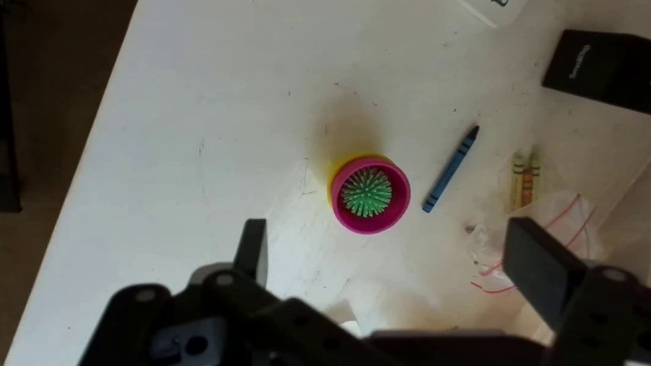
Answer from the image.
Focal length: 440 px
Q1. Distance from camera to the surface at x=1, y=312 minus distance to the pink bowl at x=364, y=225: what is it? Round it.
A1. I'd say 42 inches.

Q2. Distance from camera to the surface at x=39, y=245 minus distance to the surface at x=167, y=252: what is it? Round it.
A2. I'd say 39 inches.

Q3. Where along the depth axis is the surface at x=432, y=59, counting from the camera? Round it.
A3. 14 inches, roughly.

Q4. Checking: how far is the surface at x=518, y=9 from my camera right now? Round it.
A4. 13 inches from the camera.

Q5. Straight-line distance, the surface at x=39, y=245 to the surface at x=167, y=252? Round it.
A5. 49 inches

Q6. Checking: how far is the surface at x=438, y=58 from my camera right now? Round it.
A6. I'd estimate 14 inches.

